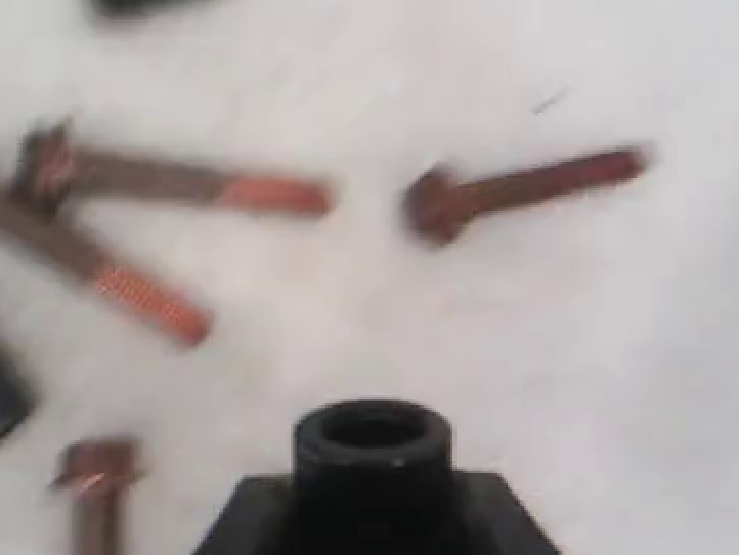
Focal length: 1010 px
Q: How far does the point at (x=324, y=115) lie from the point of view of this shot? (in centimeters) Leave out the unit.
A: 27
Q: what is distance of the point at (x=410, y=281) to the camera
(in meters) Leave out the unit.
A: 0.27
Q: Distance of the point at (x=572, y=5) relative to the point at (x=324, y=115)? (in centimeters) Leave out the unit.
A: 9
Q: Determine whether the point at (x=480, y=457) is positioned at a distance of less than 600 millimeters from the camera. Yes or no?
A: yes
